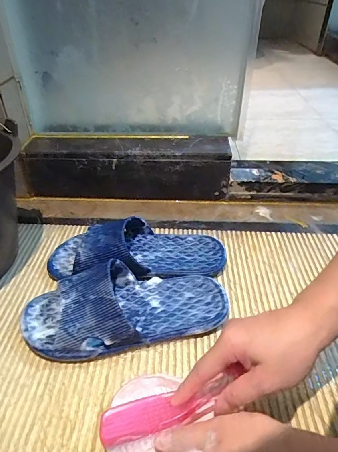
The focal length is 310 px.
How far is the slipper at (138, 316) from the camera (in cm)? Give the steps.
Opposite edges: (21, 332), (222, 285)
Physical span parallel to the image plane: about 28.0 cm
Span in pixels = sqrt((222 - 21)^2 + (332 - 285)^2) = 206 px
Distance = focal length * physical span / span in pixels = 310 * 28.0 / 206 = 42.1 cm
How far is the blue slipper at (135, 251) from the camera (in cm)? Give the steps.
Opposite edges: (50, 256), (226, 253)
Physical span parallel to the image plane: about 28.3 cm
Span in pixels = sqrt((226 - 50)^2 + (256 - 253)^2) = 176 px
Distance = focal length * physical span / span in pixels = 310 * 28.3 / 176 = 49.8 cm
